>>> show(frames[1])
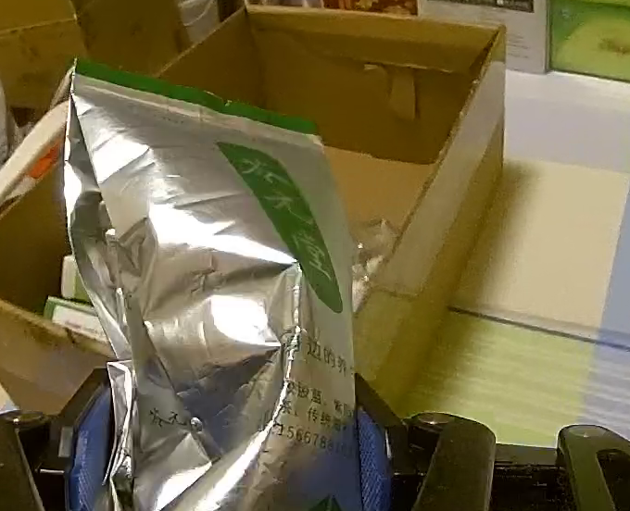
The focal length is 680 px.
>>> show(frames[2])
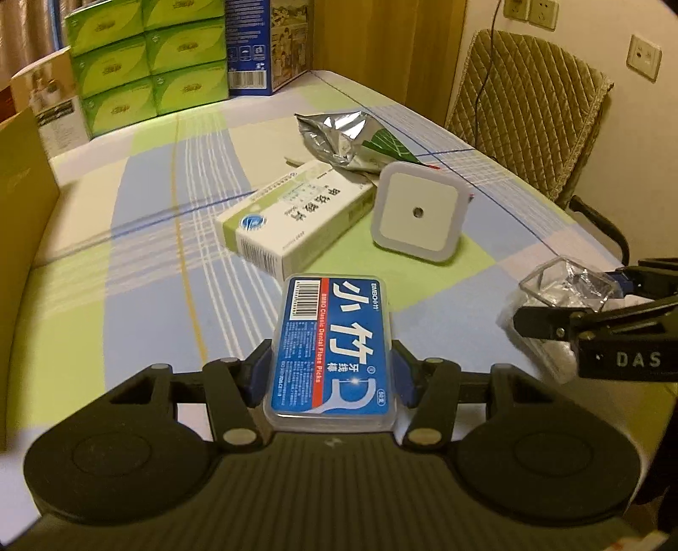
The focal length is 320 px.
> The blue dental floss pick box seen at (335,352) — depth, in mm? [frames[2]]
129
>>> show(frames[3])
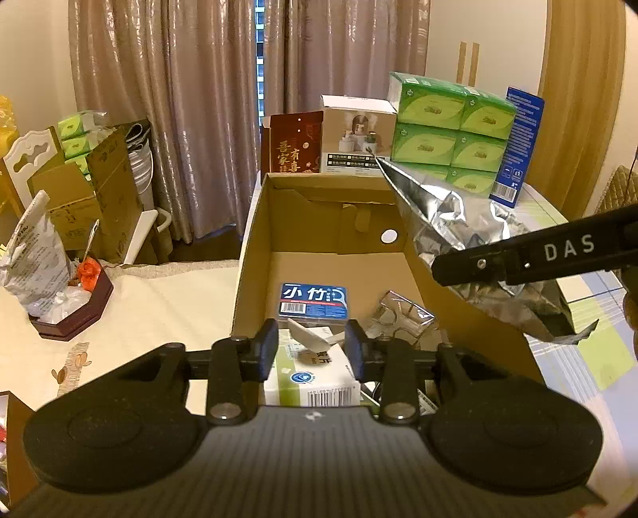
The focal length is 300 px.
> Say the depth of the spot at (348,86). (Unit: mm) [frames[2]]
551
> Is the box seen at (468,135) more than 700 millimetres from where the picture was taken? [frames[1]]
no
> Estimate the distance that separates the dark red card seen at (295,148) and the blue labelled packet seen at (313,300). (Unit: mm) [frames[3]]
297
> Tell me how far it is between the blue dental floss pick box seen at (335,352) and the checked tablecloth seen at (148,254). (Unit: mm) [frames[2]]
182
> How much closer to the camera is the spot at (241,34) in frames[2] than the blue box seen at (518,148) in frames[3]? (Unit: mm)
104
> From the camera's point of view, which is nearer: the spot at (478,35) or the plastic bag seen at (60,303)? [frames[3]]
plastic bag seen at (60,303)
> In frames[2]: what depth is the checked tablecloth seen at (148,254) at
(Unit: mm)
223
